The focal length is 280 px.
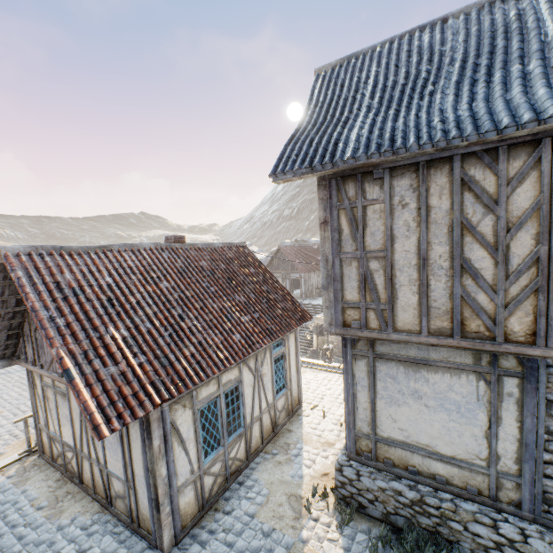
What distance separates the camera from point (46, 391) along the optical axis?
7.68 m

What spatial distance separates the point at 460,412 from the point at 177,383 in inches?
208

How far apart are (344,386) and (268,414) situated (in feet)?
11.0

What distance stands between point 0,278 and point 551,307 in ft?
31.9

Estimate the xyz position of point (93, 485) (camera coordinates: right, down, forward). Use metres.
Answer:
(-4.33, 4.96, 6.72)

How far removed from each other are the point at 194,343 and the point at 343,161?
4993 millimetres

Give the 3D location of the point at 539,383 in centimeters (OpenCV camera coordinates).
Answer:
(406, 165, 438)

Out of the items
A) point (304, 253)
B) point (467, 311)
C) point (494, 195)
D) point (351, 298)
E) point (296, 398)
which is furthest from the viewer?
point (304, 253)

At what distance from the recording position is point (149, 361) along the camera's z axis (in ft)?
18.7

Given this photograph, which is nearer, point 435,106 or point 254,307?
point 435,106

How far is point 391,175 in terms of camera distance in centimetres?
462

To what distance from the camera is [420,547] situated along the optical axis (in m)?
5.12

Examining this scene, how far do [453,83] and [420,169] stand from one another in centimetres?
160

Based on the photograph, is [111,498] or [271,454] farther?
[271,454]

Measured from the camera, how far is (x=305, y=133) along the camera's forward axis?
5509 mm

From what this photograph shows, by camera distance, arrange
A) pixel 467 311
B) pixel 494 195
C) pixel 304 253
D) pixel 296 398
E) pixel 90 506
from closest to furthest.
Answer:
pixel 494 195 < pixel 467 311 < pixel 90 506 < pixel 296 398 < pixel 304 253

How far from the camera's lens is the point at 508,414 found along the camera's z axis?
4.66 metres

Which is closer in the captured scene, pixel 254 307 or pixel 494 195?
pixel 494 195

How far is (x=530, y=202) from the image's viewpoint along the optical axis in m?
3.78

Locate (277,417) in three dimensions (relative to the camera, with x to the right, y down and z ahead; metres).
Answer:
(0.03, 4.41, 8.85)

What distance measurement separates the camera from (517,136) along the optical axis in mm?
3657

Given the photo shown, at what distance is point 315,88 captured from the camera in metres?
6.73

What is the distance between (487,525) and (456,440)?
1.36m
